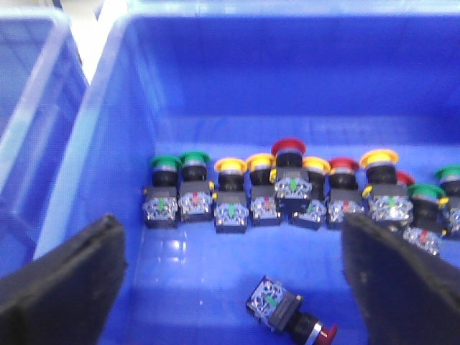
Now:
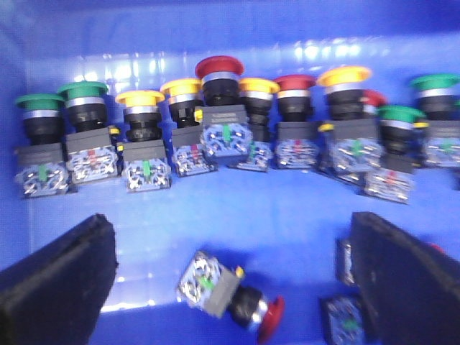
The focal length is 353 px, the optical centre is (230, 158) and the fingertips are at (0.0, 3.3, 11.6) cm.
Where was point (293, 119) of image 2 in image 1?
[342, 188]
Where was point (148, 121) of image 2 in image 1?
[235, 180]
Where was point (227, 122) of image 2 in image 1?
[294, 177]
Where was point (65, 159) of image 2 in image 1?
[177, 197]
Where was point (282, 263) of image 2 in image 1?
[334, 305]
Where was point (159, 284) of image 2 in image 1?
[231, 307]
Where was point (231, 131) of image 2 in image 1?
[297, 184]
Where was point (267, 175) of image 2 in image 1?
[320, 234]
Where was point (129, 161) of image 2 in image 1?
[220, 203]
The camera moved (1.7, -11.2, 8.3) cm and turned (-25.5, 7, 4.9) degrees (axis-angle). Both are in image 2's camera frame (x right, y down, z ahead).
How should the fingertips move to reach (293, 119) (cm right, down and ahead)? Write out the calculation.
In image 1: (342, 188)
Lens distortion: small
Corrected for the turn = (342, 188) rotated by (25.5, -7, -4.9) degrees = (297, 18)
Disparity in y = 18 - 119 = -101 px
Pixels from centre = 18 - 158 = -140 px
Depth = (focal length * move down - pixels from centre * move ahead) / disparity = (353 * (-11.2) - (-140) * 8.3) / (-101) = (-3953.6 - (-1162)) / (-101) = -2791.6 / (-101) = 27.6 cm
Right of the camera = (x - centre x) * depth / focal length = (293 - 230) * 27.6 / 353 = 4.9 cm
Down from the camera = (y - centre y) * depth / focal length = (119 - 158) * 27.6 / 353 = -3.0 cm
Offset = (right, down, depth) - fingertips = (4.9, -3.0, 27.6) - (0.0, 3.3, 11.6) = (4.9, -6.3, 16.0) cm
Between the fingers? no
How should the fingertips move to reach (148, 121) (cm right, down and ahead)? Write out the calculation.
In image 1: (235, 180)
Lens distortion: small
Corrected for the turn = (235, 180) rotated by (25.5, -7, -4.9) degrees = (185, 17)
Disparity in y = 17 - 121 = -104 px
Pixels from centre = 17 - 158 = -141 px
Depth = (focal length * move down - pixels from centre * move ahead) / disparity = (353 * (-11.2) - (-141) * 8.3) / (-104) = (-3953.6 - (-1170.3)) / (-104) = -2783.3 / (-104) = 26.8 cm
Right of the camera = (x - centre x) * depth / focal length = (148 - 230) * 26.8 / 353 = -6.2 cm
Down from the camera = (y - centre y) * depth / focal length = (121 - 158) * 26.8 / 353 = -2.8 cm
Offset = (right, down, depth) - fingertips = (-6.2, -2.8, 26.8) - (0.0, 3.3, 11.6) = (-6.2, -6.1, 15.2) cm
Between the fingers? no
